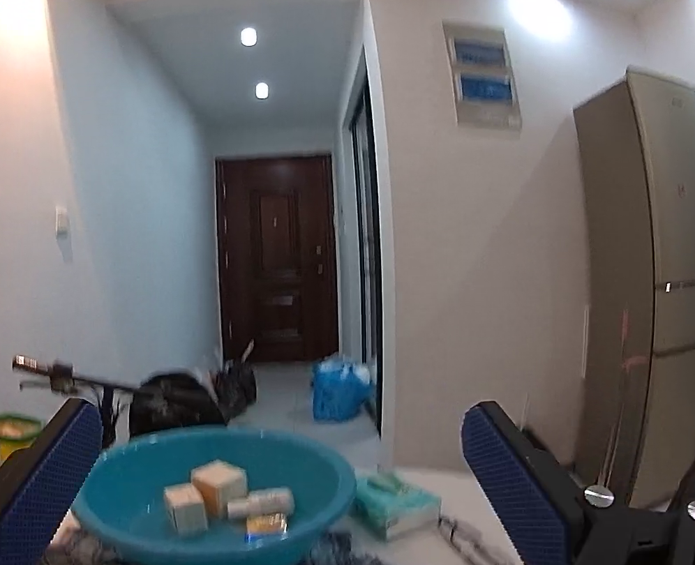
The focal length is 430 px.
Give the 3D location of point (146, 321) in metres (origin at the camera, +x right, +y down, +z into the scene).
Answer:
(-1.083, 0.219, 2.148)

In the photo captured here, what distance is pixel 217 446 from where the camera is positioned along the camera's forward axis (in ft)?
1.91

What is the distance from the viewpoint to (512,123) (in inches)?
65.43

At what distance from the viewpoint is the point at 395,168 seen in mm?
1634

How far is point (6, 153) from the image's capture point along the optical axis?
0.94m

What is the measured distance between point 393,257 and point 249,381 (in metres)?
1.85

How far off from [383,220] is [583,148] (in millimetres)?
992

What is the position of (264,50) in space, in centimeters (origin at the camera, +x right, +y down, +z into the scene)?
(-48.0, -147.0, 239.8)

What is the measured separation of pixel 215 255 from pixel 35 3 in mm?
3122

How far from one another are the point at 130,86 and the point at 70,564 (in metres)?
2.23

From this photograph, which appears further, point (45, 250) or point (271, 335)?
point (271, 335)

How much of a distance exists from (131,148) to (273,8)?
1061 millimetres

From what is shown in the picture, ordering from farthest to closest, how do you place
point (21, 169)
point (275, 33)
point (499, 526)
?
point (275, 33)
point (21, 169)
point (499, 526)

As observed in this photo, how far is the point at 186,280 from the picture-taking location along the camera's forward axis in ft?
9.71

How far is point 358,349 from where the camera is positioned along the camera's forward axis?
3411mm

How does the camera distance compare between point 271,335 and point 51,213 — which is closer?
point 51,213

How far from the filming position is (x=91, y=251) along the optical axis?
5.001 ft

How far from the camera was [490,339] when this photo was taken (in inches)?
66.68

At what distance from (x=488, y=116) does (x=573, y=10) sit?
3.094 ft

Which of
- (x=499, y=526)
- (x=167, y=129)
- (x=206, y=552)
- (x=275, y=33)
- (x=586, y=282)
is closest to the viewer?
(x=206, y=552)

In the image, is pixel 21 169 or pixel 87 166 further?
pixel 87 166

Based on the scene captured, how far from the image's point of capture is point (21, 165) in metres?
1.03

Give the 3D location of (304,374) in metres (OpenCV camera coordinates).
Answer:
(-0.384, 0.846, 3.889)
